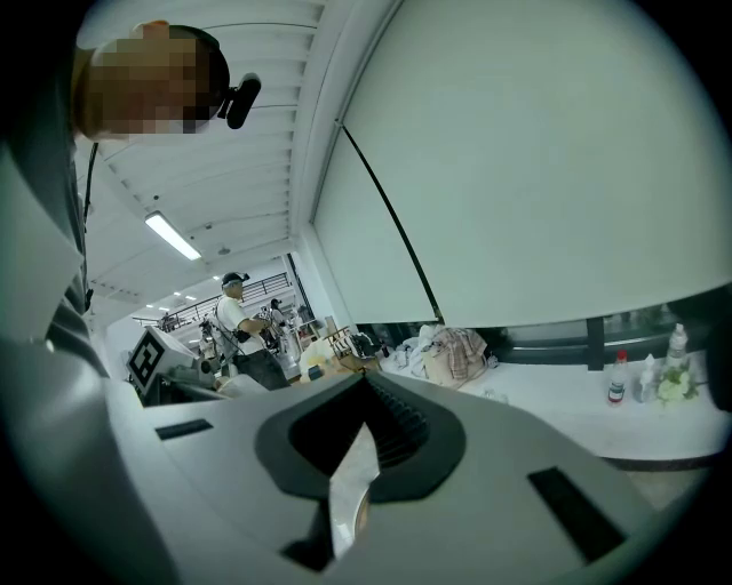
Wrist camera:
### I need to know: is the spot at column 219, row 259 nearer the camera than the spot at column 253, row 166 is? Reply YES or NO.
NO

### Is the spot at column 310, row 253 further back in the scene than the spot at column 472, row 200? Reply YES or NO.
YES

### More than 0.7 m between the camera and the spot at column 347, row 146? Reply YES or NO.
YES

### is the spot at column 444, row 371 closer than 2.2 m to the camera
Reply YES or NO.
YES

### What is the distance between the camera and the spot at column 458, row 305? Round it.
1.0 m

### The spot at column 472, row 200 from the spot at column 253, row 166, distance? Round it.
2.2 m

